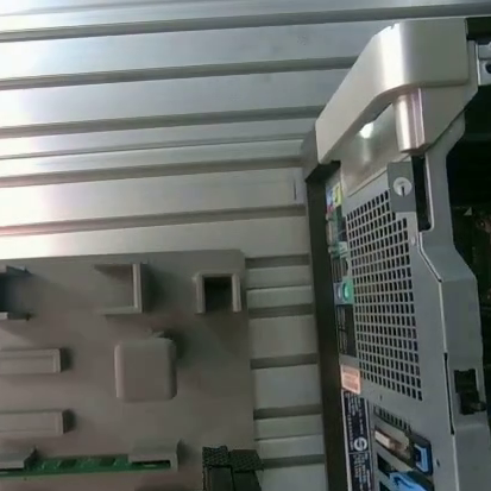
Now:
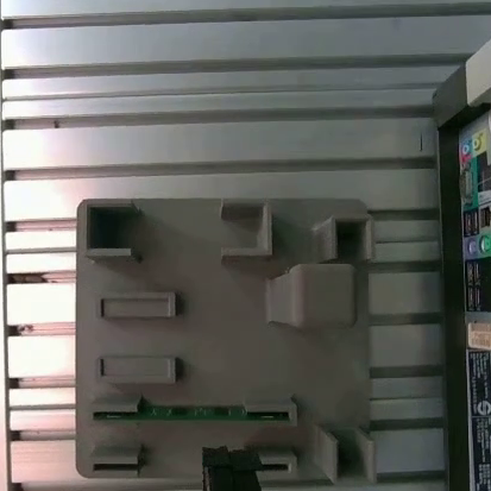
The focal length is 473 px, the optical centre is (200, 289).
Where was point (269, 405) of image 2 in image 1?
[150, 455]
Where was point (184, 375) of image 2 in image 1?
[75, 426]
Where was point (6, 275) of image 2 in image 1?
out of view
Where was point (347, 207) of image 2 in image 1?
[223, 259]
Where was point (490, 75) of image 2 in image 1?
[332, 136]
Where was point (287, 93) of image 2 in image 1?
[164, 149]
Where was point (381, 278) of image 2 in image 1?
[261, 323]
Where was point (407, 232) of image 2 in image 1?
[284, 277]
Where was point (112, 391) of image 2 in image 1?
[3, 447]
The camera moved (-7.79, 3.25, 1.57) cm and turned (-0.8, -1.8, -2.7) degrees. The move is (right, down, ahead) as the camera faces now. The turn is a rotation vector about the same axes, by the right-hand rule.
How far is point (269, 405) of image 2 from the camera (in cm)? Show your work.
Match in image 1: (150, 455)
Lens distortion: small
With the camera's turn undone = (150, 455) rotated by (0.8, 1.8, 2.7) degrees = (158, 445)
Disparity in x = 158 − 269 = -111 px
Pixels from centre = 158 − 200 = -42 px
Depth = (focal length × move right − pixels from centre × move ahead) ÷ disparity = (473 × (-7.79) − (-42) × 1.57) ÷ (-111) = (-3684.67 − (-65.94)) ÷ (-111) = -3618.73 ÷ (-111) = 32.6 cm
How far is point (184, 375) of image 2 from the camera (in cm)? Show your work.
Match in image 1: (75, 426)
Lens distortion: small
With the camera's turn undone = (75, 426) rotated by (0.8, 1.8, 2.7) degrees = (85, 412)
Disparity in x = 85 − 184 = -99 px
Pixels from centre = 85 − 200 = -115 px
Depth = (focal length × move right − pixels from centre × move ahead) ÷ disparity = (473 × (-7.79) − (-115) × 1.57) ÷ (-99) = (-3684.67 − (-180.55)) ÷ (-99) = -3504.12 ÷ (-99) = 35.4 cm
